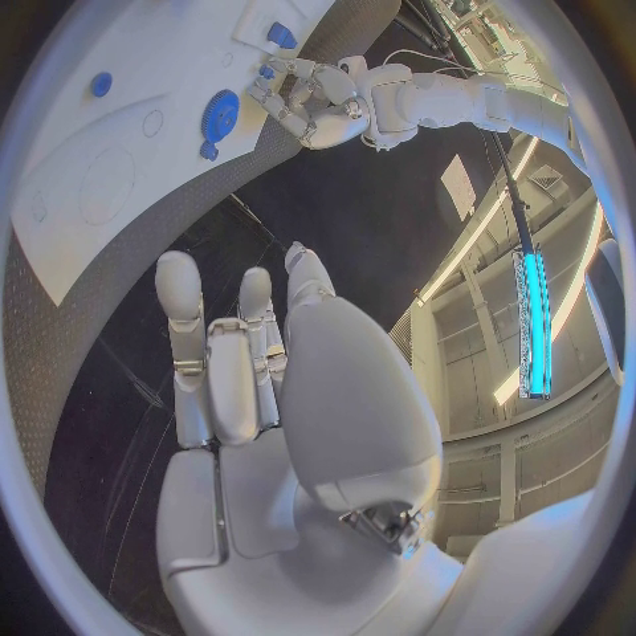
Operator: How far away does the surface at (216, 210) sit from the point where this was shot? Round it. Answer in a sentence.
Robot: That's 0.75 metres.
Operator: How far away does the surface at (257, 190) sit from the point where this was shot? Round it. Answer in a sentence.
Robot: That's 0.84 metres.
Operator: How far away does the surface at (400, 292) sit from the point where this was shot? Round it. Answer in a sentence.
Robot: That's 1.07 metres.
